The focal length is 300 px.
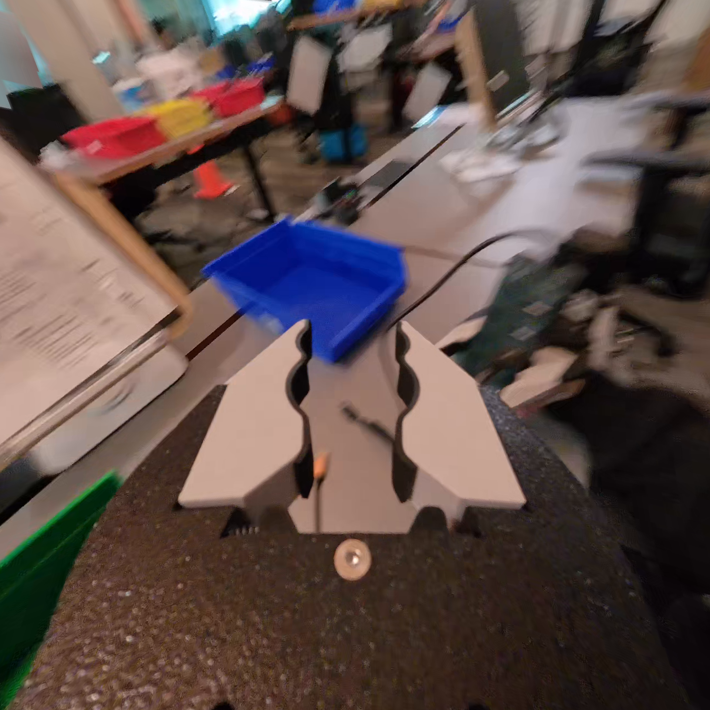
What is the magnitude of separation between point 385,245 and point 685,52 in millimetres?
6944

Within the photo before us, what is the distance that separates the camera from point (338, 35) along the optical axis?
293.6cm

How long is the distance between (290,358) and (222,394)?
2.6 cm

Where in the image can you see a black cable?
[440,283]

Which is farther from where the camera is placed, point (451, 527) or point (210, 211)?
point (210, 211)

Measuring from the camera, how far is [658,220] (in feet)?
2.519

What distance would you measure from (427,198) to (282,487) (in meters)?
0.910

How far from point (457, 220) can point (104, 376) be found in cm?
74.6

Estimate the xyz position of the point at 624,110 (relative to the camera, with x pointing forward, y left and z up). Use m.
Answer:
(1.051, -0.952, 0.863)

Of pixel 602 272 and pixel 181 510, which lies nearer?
pixel 181 510

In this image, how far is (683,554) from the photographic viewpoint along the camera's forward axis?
0.264m

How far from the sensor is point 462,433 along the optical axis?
0.257 ft

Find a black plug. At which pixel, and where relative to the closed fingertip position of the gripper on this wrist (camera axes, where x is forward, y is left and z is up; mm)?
(363, 421), offset (247, -12, -104)

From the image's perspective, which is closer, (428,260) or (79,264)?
(79,264)

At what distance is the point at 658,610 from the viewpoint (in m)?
0.288

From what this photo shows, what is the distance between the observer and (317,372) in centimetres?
46.9

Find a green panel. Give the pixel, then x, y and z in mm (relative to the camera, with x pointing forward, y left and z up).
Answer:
(46, 576), at (279, 289, -208)

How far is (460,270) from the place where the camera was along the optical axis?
58.7 centimetres

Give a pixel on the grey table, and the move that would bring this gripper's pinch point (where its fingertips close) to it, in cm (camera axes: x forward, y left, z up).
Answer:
(442, 215), offset (59.7, -21.9, 33.7)

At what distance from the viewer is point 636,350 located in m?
1.231

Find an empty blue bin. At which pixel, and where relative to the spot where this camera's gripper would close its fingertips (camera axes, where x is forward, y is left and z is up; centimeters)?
(307,284), offset (47.2, 10.0, 13.3)

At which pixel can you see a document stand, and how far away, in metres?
(77, 288), 0.368 metres

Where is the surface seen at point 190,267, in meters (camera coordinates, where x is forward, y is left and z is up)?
(2.204, 1.216, 0.644)
